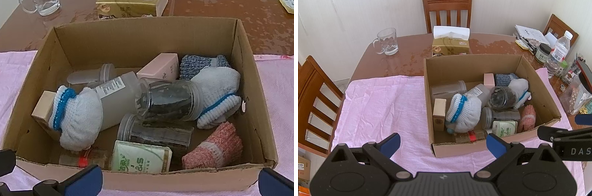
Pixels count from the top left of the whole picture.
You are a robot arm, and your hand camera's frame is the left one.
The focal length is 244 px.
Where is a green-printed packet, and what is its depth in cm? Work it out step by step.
Location: (141, 157)
Edges: (112, 155), (170, 163)
Span in the image = sqrt((170 - 112)^2 + (163 - 155)^2) = 59 px
Actual span ≈ 6.4 cm
Distance from the camera = focal length * actual span / span in the image = 244 * 6.4 / 59 = 26.5 cm
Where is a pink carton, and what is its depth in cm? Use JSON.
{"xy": [160, 66], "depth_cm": 34.0}
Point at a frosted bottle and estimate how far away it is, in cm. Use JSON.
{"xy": [118, 101], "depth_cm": 30.7}
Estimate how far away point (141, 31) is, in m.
0.339
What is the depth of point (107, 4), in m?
0.438
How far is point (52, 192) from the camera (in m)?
0.077
